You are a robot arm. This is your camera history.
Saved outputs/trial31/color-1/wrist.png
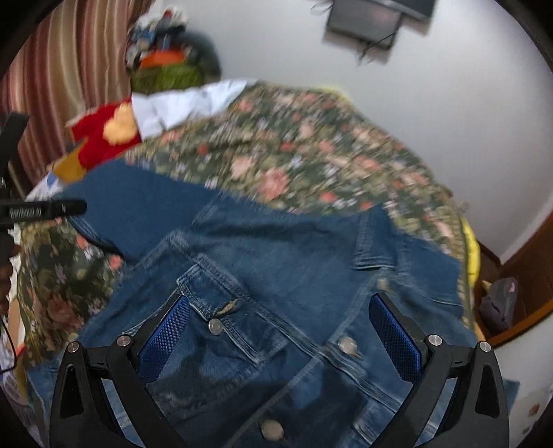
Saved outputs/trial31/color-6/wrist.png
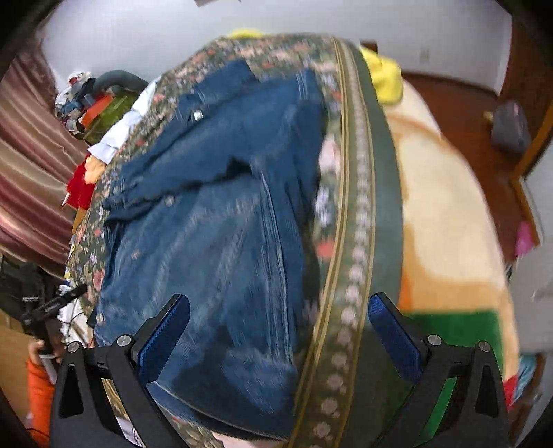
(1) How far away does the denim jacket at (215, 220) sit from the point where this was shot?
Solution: 22.5 cm
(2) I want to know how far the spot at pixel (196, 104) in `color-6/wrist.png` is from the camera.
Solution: 36.1 cm
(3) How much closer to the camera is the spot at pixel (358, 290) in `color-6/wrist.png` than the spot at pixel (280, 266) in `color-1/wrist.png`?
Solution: 7.4 cm
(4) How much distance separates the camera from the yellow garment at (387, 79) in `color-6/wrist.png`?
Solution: 30.2 cm
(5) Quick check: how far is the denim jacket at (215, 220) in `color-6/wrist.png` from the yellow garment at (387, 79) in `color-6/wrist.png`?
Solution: 42.2 cm
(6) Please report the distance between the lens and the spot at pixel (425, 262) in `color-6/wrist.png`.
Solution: 15.4 cm
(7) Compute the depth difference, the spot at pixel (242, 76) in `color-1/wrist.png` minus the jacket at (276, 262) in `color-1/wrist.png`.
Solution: 100.5 cm
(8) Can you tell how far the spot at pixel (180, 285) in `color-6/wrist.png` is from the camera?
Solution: 17.4 cm
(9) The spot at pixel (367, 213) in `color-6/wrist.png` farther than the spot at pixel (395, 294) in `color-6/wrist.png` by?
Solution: 3.7 cm
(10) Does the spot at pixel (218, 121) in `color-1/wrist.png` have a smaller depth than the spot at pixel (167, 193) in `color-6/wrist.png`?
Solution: No
